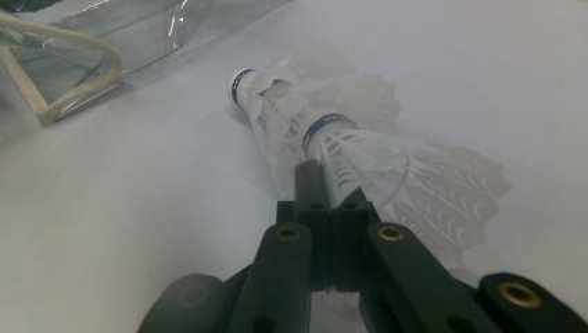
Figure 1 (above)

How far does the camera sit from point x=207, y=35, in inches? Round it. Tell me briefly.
Around 11 inches.
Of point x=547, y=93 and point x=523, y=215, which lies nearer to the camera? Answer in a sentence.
It looks like point x=523, y=215 is nearer.
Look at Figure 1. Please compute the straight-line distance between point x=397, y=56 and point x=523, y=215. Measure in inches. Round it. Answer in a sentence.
That's roughly 5 inches.
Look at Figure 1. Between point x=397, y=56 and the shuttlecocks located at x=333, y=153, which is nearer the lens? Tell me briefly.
The shuttlecocks located at x=333, y=153.
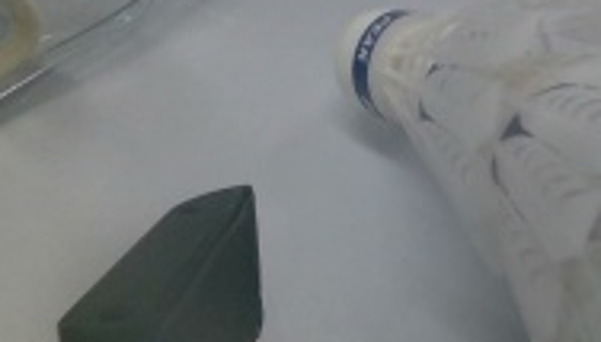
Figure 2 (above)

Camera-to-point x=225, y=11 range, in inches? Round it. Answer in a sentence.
Its depth is about 9 inches.
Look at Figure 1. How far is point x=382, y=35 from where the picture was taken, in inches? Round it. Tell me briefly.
Somewhere near 9 inches.
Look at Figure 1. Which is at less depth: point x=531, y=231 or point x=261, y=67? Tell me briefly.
Point x=531, y=231, it seems.
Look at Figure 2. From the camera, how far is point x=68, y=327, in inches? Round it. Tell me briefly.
3 inches from the camera.
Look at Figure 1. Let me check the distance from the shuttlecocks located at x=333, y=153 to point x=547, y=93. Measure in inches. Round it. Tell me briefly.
Roughly 6 inches in a straight line.
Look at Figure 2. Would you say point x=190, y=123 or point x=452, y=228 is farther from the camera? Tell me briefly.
Looks like point x=190, y=123.
